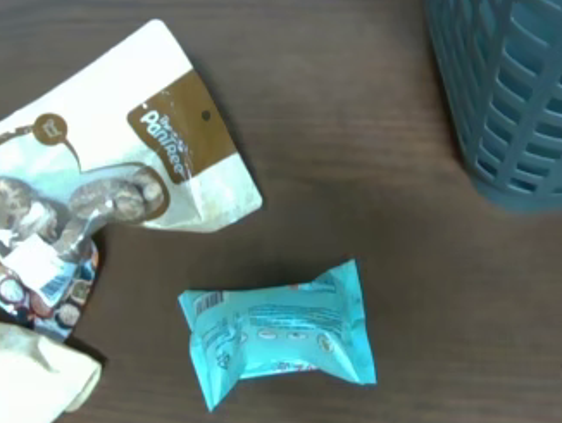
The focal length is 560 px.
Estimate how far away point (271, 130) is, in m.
0.468
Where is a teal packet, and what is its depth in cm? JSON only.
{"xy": [269, 332], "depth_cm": 34.7}
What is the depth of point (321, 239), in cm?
41.5
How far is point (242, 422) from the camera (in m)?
0.363
